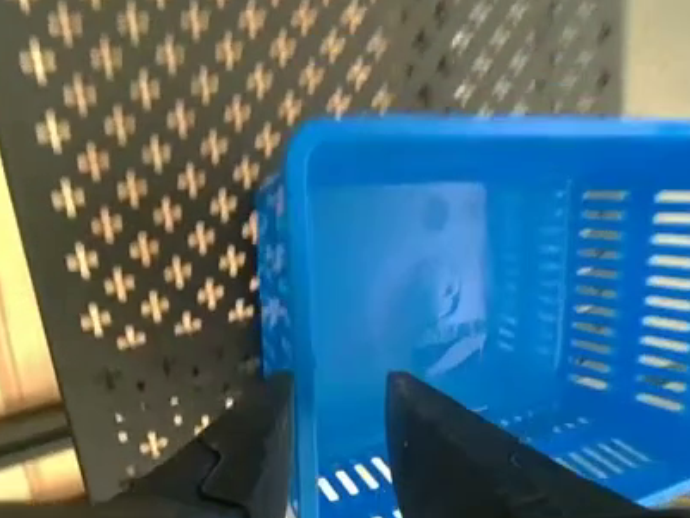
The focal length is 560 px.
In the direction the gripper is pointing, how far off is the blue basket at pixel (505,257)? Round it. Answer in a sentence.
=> The gripper's remaining advance to be level with the blue basket is 0.10m.
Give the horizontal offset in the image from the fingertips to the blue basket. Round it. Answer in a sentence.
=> Measured left/right from the fingertips, the blue basket sits 0.07m to the right.
